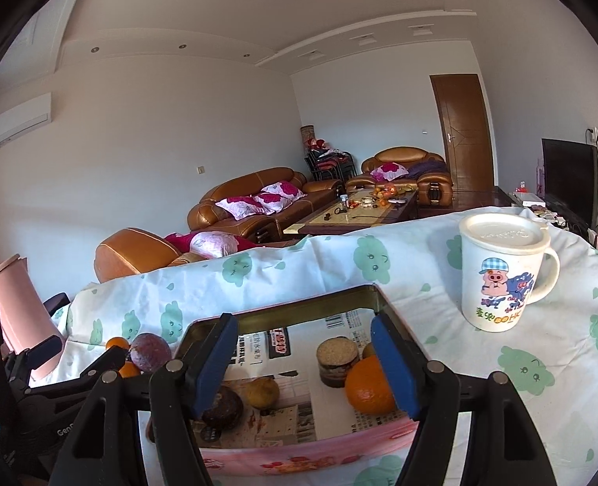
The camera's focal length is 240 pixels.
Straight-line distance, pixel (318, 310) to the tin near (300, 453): 0.5 feet.
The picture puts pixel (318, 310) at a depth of 0.8 feet.
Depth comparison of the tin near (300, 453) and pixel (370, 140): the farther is pixel (370, 140).
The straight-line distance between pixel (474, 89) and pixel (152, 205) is 16.8 feet.
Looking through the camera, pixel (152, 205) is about 7.3 feet away.
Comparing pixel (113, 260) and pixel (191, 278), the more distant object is pixel (113, 260).
